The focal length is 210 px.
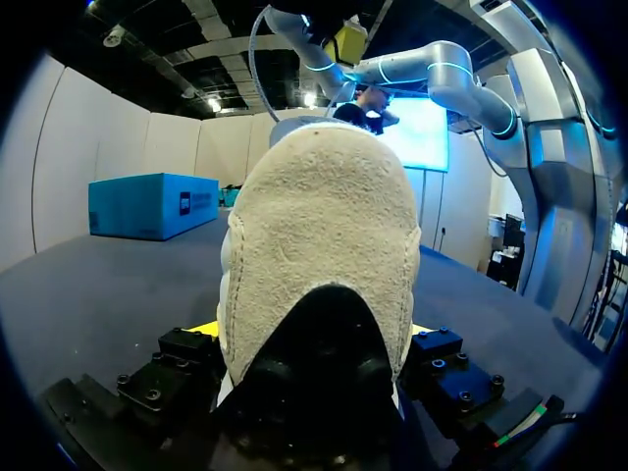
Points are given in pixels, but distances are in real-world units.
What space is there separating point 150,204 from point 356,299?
0.450 meters

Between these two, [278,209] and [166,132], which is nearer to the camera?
[278,209]

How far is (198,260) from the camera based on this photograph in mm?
282

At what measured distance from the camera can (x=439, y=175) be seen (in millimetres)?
2035

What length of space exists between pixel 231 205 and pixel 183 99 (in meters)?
4.222

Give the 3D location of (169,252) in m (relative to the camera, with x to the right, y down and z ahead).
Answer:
(-0.243, 0.021, 0.292)

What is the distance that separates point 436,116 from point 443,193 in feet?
3.613

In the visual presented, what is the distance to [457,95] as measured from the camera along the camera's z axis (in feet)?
0.942

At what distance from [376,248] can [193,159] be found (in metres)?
3.031

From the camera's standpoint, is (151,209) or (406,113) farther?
(406,113)

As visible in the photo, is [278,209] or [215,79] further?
[215,79]

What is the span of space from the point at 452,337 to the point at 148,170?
2.719 meters

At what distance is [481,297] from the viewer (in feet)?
0.690

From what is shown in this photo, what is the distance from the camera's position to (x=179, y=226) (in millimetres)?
415

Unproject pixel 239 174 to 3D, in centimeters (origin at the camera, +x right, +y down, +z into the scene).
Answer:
(-90.1, -82.3, 239.1)

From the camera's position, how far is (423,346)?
0.064 m

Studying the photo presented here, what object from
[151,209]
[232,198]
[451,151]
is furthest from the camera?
[451,151]

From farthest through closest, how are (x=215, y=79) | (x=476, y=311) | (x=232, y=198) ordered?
1. (x=215, y=79)
2. (x=232, y=198)
3. (x=476, y=311)

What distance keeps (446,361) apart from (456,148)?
2819 millimetres

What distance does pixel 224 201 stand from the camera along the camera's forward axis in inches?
69.64

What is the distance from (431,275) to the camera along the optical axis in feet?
0.981

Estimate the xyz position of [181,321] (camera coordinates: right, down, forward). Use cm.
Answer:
(-10.9, 6.8, 13.8)

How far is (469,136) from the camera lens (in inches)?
72.85
